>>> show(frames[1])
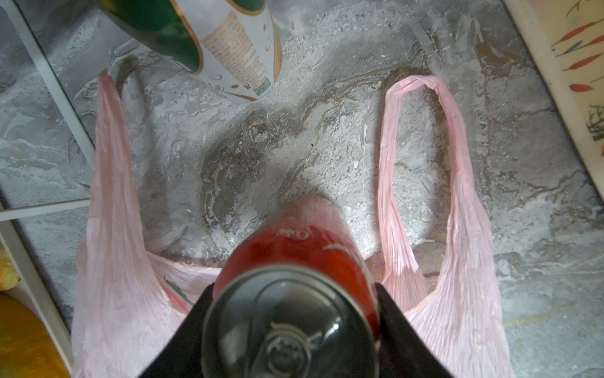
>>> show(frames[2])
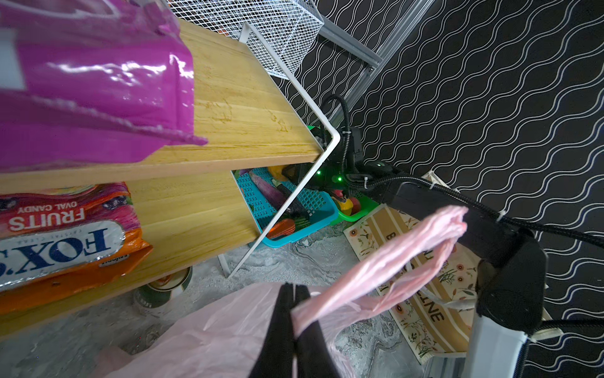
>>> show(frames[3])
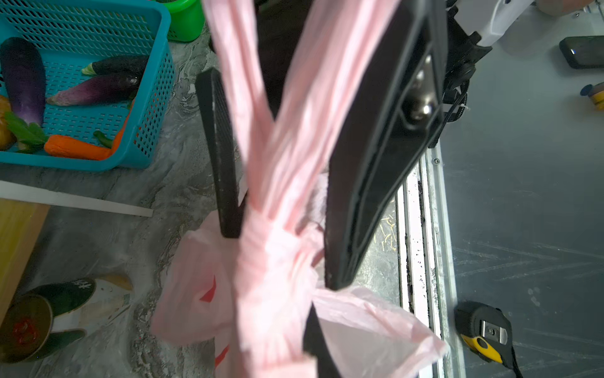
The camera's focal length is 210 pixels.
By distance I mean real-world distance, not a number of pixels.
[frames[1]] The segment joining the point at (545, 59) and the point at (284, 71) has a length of 7.7in.
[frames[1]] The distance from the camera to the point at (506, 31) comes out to 6.2in.
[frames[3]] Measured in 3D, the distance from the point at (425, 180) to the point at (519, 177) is 7.2in.
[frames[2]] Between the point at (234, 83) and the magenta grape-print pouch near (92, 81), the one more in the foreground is the magenta grape-print pouch near (92, 81).
